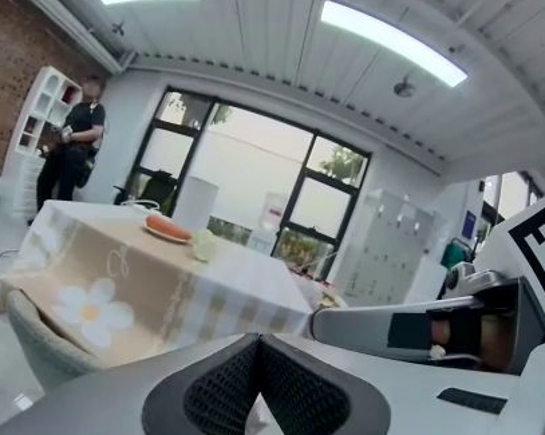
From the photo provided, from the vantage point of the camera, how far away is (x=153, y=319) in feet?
1.184

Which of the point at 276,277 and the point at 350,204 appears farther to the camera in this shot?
the point at 350,204

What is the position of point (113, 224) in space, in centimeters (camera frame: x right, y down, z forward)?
(-44.6, 1.1, 47.6)

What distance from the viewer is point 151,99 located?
2.772 meters

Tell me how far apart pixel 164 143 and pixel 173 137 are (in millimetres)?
192

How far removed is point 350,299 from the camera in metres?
2.300

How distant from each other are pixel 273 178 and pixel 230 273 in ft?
8.652

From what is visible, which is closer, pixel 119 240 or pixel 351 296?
pixel 119 240

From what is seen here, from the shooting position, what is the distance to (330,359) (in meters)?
0.072

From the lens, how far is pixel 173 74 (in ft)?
9.140

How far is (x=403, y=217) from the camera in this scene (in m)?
2.351

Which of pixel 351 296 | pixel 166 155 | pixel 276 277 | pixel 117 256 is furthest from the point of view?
pixel 166 155

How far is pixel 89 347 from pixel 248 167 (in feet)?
9.710

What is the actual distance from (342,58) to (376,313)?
263.7 cm

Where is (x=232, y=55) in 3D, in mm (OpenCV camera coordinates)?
(-501, -2218, 2369)

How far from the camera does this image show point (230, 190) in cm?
301.0

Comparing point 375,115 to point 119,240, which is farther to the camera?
point 375,115

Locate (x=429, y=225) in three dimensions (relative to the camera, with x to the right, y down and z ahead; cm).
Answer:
(207.7, 7.0, 236.8)

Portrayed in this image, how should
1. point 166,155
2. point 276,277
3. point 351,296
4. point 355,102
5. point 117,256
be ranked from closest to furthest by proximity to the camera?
point 117,256 < point 276,277 < point 351,296 < point 355,102 < point 166,155

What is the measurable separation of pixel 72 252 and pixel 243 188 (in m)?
2.711

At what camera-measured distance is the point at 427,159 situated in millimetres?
2774

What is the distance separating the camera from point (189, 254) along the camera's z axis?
0.513 metres

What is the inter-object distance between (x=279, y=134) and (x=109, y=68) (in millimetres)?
3178
